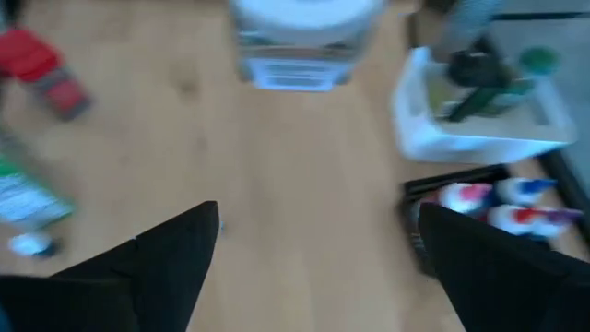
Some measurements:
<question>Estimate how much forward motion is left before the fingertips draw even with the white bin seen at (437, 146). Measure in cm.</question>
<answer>approximately 25.9 centimetres</answer>
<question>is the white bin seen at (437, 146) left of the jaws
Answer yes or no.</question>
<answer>no</answer>
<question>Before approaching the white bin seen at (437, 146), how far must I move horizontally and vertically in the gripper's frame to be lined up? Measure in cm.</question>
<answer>16.7 centimetres to the right and 5.3 centimetres down</answer>
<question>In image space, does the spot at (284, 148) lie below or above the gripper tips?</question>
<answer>above</answer>
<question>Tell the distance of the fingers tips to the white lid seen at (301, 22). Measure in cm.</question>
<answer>approximately 6.6 centimetres</answer>
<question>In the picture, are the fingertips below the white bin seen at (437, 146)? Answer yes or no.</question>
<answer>yes</answer>
